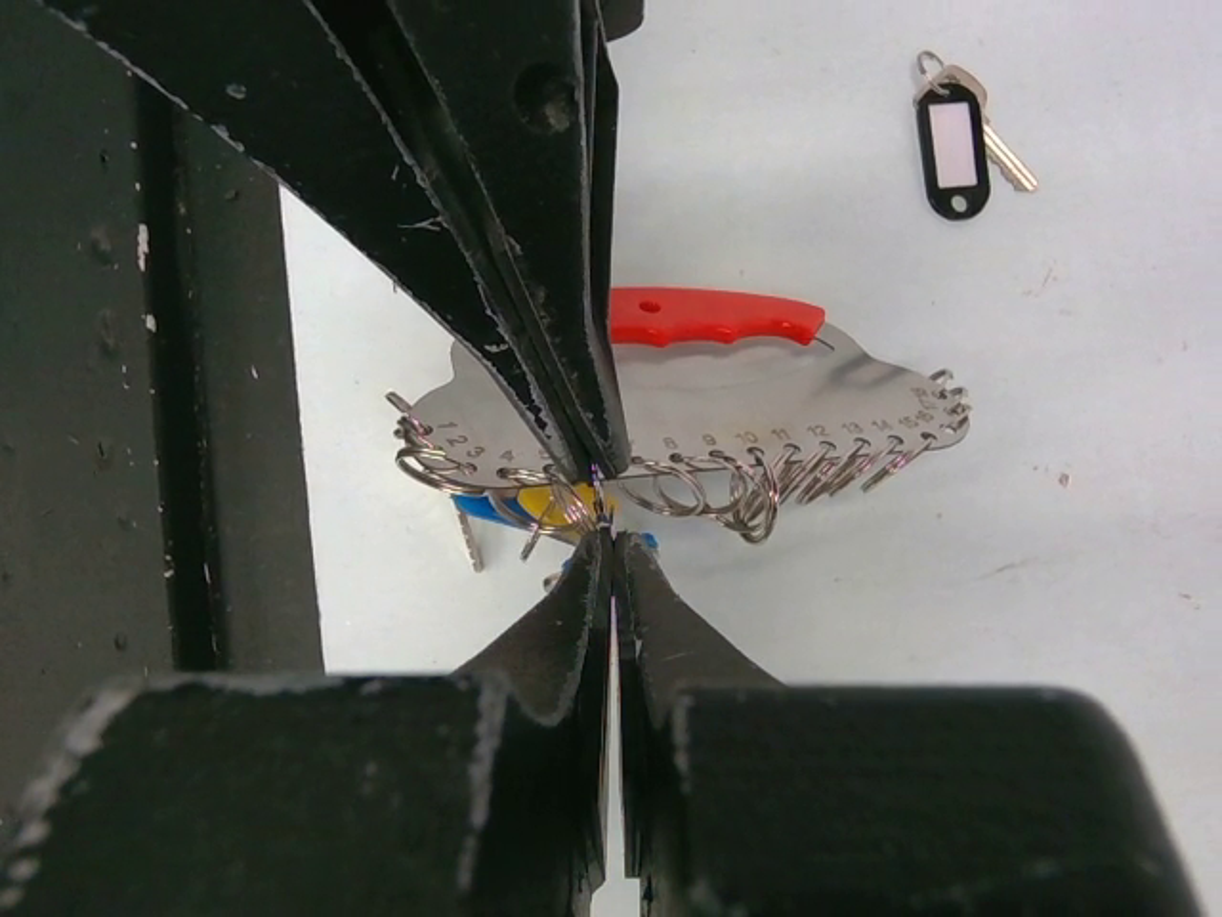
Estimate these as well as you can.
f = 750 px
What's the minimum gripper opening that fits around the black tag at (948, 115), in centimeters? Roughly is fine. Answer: 2 centimeters
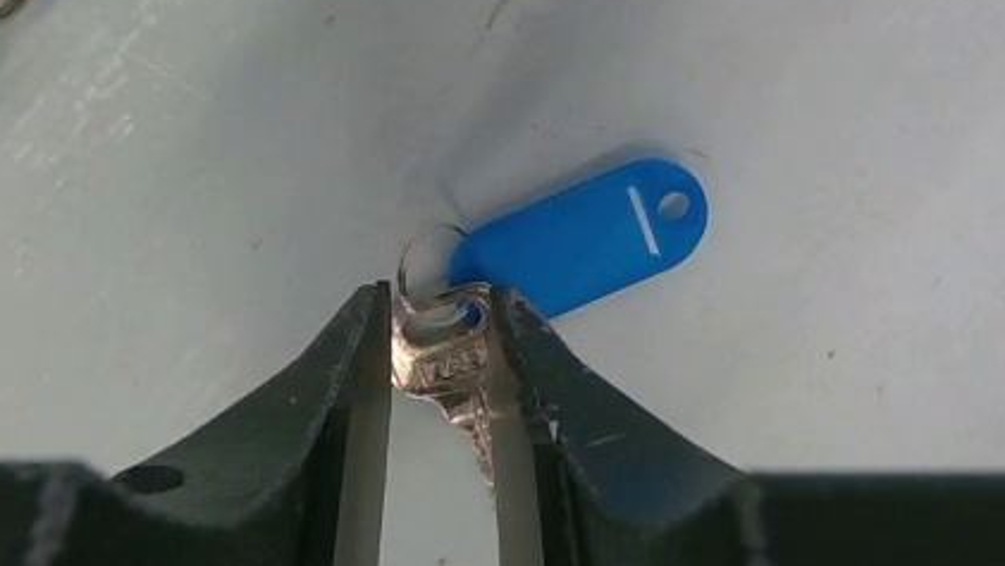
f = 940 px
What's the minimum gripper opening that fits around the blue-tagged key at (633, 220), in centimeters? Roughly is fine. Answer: 2 centimeters
